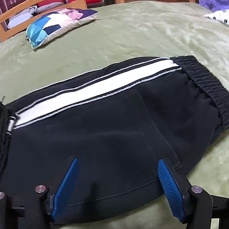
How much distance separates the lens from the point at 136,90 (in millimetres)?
227

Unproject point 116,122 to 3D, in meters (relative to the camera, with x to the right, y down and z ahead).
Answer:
(0.002, 0.012, 0.213)

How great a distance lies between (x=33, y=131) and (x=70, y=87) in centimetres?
10.9

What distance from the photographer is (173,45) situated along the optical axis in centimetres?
39.4

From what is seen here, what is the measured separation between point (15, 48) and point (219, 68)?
3.164ft

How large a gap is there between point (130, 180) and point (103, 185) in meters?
0.03

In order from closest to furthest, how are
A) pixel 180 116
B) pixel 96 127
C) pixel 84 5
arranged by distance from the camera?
pixel 180 116, pixel 96 127, pixel 84 5

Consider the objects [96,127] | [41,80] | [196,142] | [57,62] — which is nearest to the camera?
[196,142]

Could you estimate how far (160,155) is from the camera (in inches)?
6.61

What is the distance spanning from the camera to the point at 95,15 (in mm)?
627

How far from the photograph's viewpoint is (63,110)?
24.7 centimetres

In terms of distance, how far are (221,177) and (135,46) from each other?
0.40 m

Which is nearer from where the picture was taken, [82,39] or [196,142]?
[196,142]

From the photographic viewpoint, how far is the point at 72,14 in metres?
0.58

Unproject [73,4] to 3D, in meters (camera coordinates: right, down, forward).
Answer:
(-0.288, -0.774, 0.808)

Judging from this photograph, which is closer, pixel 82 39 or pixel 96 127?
pixel 96 127

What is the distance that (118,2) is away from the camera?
0.87m

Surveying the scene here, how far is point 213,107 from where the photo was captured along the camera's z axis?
0.16 metres

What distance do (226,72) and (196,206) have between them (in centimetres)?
37.2

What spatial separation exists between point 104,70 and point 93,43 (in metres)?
0.25

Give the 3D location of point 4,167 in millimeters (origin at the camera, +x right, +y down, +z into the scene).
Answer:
(-194, 89, 195)

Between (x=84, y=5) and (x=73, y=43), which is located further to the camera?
(x=84, y=5)

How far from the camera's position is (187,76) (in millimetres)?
201
